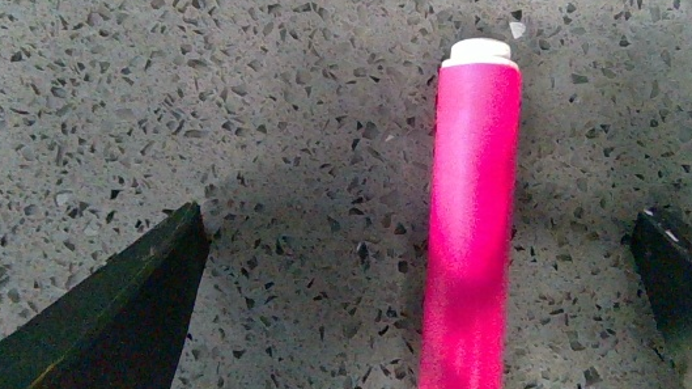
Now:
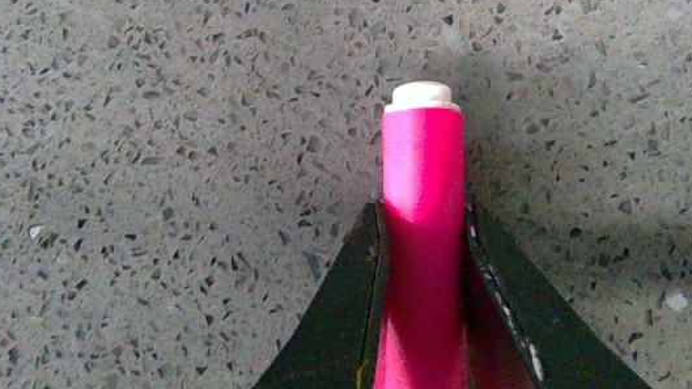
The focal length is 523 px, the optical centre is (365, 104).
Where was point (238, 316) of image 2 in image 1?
[281, 301]
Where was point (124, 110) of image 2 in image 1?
[167, 77]
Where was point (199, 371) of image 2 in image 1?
[236, 354]
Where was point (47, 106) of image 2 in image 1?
[80, 65]
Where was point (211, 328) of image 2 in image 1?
[251, 311]
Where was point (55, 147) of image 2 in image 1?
[88, 110]
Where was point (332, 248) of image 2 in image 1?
[383, 238]
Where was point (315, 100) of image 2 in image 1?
[375, 84]
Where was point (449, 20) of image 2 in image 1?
[518, 15]
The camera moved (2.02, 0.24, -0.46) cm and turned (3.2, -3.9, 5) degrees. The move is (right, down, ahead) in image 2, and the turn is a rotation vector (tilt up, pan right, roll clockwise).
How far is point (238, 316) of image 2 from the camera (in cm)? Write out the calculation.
Match in image 1: (281, 301)
Lens distortion: small
With the camera's turn undone = (281, 301) rotated by (-3.2, 3.9, -5) degrees = (335, 339)
Parallax in x = 335 - 238 = 97 px
Pixels from centre = 335 - 365 = -30 px
Depth = (focal length × move right - pixels from centre × move ahead) / parallax = (523 × 2.02 - (-30) × (-0.46)) / 97 = (1056.46 - 13.8) / 97 = 1042.66 / 97 = 10.7 cm
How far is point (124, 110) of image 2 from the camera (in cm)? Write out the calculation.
Match in image 1: (167, 77)
Lens distortion: small
With the camera's turn undone = (167, 77) rotated by (-3.2, 3.9, -5) degrees = (206, 122)
Parallax in x = 206 - 124 = 82 px
Pixels from centre = 206 - 365 = -159 px
Depth = (focal length × move right - pixels from centre × move ahead) / parallax = (523 × 2.02 - (-159) × (-0.46)) / 82 = (1056.46 - 73.14) / 82 = 983.32 / 82 = 12.0 cm
